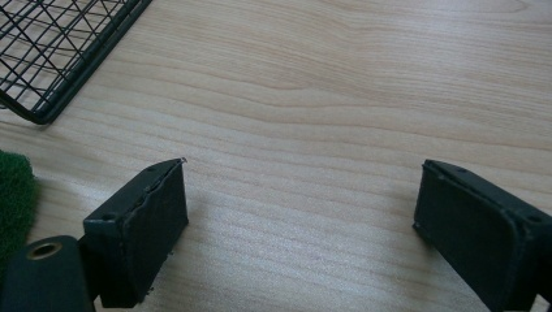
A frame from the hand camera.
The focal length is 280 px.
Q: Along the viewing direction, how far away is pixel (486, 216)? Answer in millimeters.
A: 63 millimeters.
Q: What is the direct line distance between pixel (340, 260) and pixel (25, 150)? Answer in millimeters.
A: 132 millimeters.
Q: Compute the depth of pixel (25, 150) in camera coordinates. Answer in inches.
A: 4.6 inches.
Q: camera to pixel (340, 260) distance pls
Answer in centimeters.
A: 9.4 centimeters.
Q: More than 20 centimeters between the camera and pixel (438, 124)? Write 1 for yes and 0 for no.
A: 0
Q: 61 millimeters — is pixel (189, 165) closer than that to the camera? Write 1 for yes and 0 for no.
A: 0
